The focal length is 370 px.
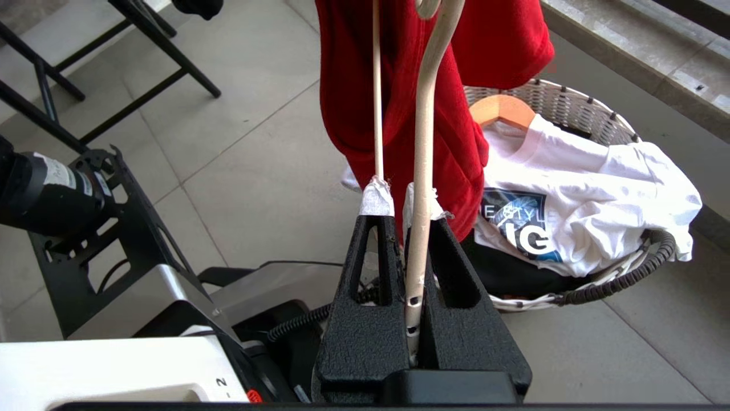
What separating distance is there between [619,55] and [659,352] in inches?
21.46

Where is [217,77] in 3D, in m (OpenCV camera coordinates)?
(-0.487, -0.418, 1.201)

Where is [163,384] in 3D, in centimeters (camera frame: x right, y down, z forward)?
(-16.4, 14.4, 29.5)

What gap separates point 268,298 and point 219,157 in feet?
1.980

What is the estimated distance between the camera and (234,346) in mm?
417

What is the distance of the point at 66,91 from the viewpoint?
52.22 inches

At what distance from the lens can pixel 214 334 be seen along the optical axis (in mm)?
401

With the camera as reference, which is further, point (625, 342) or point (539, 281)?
point (625, 342)

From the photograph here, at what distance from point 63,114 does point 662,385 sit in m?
1.840

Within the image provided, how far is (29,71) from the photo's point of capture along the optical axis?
116.3 cm

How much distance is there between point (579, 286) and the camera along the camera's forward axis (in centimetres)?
46.2

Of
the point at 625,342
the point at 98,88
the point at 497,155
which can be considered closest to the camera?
the point at 497,155

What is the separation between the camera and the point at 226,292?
65.0 cm

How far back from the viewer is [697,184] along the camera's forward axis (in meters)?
0.674

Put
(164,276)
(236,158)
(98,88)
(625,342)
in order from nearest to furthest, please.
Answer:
(164,276)
(625,342)
(236,158)
(98,88)

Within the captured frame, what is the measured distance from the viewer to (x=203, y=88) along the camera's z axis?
1198 mm

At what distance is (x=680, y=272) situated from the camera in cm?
72.2

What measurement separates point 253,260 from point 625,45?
0.888 metres

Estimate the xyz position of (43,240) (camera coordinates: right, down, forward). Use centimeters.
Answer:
(-40.7, 4.4, 46.1)

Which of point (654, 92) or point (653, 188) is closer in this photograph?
point (653, 188)

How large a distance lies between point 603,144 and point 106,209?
27.38 inches

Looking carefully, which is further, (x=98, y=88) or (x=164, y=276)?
(x=98, y=88)

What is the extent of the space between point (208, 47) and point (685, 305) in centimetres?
148.4
